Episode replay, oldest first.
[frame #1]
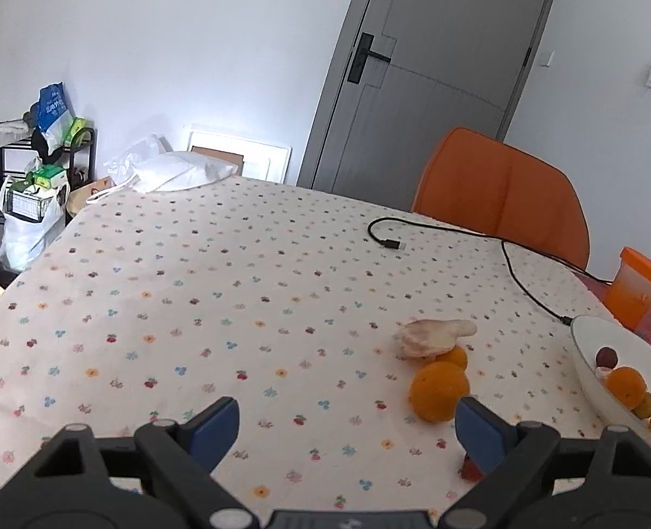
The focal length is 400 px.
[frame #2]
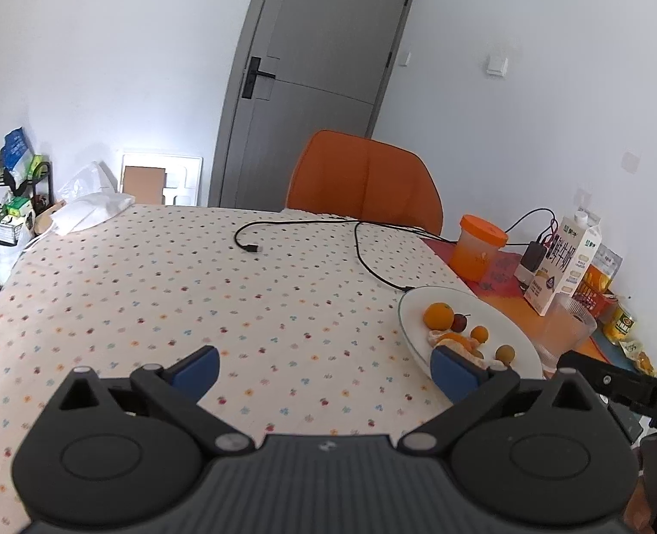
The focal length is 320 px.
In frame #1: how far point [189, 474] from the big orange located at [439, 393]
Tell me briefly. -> ~18.0 centimeters
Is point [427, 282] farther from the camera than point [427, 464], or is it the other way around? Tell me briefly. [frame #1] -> The more distant is point [427, 282].
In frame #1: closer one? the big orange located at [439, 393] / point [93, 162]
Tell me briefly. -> The nearer one is the big orange located at [439, 393].
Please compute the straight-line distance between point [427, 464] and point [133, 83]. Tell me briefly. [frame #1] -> About 185.8 centimeters.
